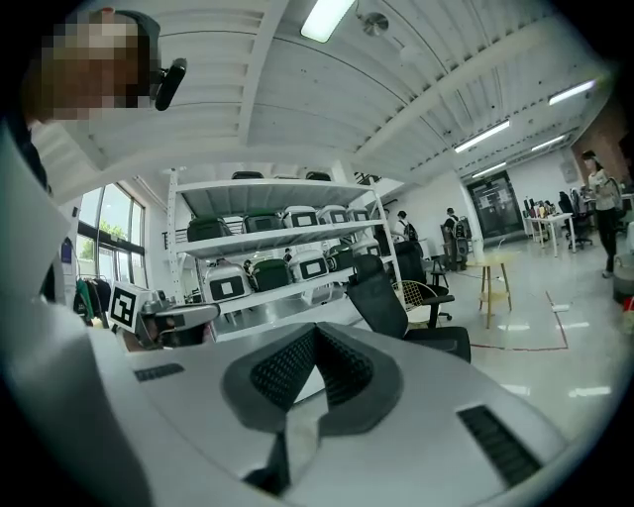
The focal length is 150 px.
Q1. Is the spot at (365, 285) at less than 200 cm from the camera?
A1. yes

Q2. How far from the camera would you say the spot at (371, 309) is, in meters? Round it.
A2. about 0.85 m

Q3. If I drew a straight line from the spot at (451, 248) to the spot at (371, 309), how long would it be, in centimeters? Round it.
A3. about 404 cm

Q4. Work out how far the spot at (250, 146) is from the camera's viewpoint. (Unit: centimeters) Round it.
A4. about 158 cm

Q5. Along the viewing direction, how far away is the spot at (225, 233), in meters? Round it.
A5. about 1.04 m

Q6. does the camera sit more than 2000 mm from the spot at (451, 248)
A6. yes

